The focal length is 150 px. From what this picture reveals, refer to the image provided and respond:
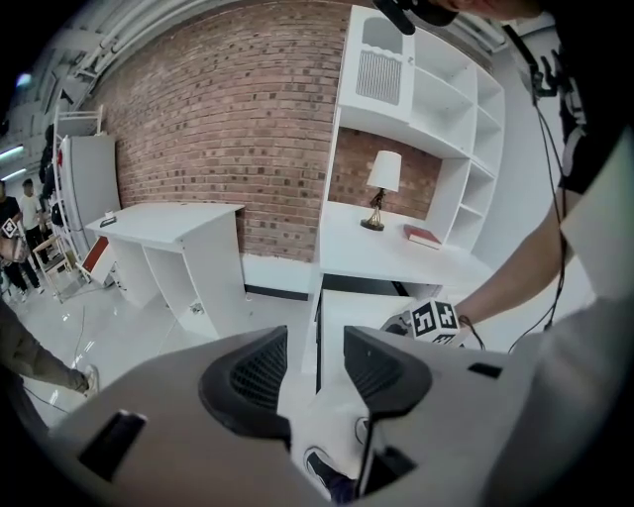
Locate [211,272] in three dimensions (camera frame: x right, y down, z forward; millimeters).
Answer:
(-580, 108, 719)

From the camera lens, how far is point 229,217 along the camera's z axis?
83.3 cm

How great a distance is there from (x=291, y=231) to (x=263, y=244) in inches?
9.98

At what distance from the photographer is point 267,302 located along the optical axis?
1.23 metres

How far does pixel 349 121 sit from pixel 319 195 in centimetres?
46.0

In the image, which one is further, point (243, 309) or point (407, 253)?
point (243, 309)

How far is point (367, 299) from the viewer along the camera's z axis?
0.46 meters

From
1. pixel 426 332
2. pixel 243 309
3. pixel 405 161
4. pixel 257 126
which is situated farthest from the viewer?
pixel 243 309

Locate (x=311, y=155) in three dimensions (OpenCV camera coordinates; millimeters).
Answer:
(-36, -587, 811)

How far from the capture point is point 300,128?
0.73 metres

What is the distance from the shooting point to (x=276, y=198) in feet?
3.08

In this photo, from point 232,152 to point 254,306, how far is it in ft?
3.85

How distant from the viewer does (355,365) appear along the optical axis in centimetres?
9.5

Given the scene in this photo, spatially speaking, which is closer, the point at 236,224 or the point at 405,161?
the point at 405,161

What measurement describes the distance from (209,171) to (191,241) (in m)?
0.64

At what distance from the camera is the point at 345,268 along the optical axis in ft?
1.25

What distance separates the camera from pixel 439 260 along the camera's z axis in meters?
0.54

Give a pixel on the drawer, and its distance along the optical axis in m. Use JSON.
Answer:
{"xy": [347, 318], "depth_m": 0.416}
